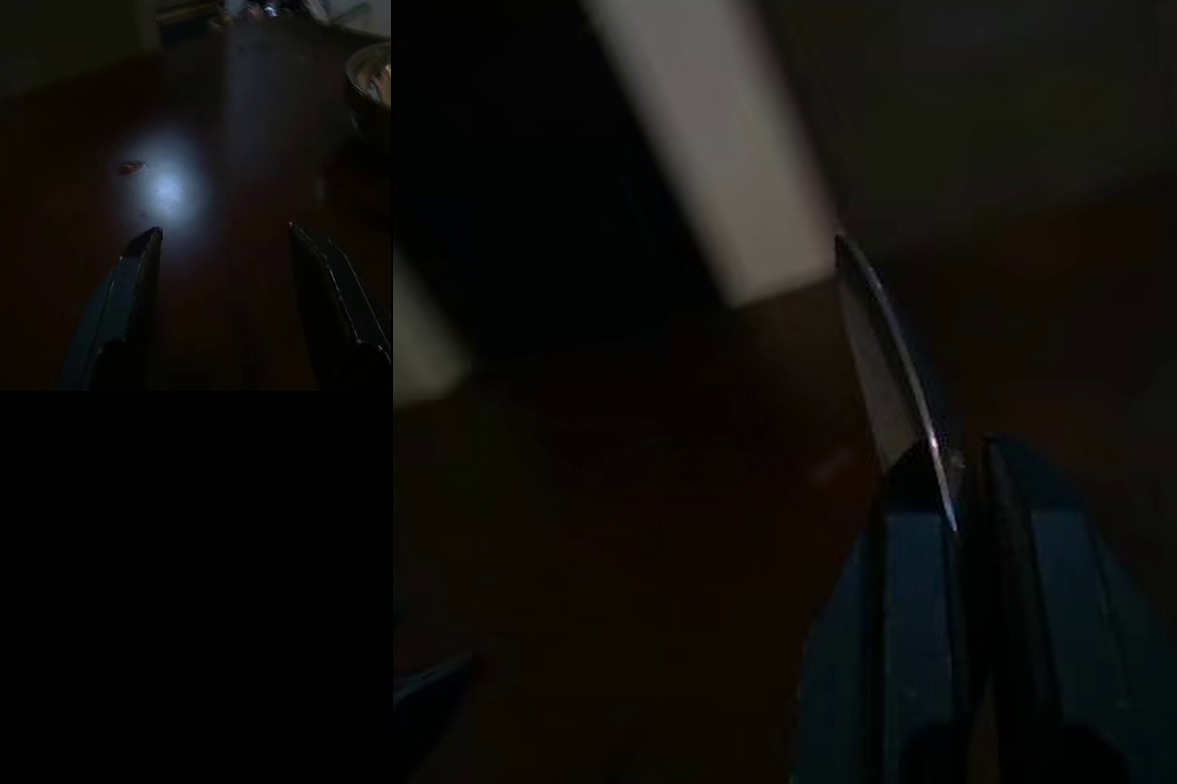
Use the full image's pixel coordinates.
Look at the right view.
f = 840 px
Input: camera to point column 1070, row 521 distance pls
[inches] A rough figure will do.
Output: approximately 3 in
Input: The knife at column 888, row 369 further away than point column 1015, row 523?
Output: yes
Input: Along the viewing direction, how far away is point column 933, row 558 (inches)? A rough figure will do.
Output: approximately 3 in
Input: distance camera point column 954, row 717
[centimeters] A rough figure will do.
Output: approximately 7 cm
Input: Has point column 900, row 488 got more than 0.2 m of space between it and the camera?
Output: no
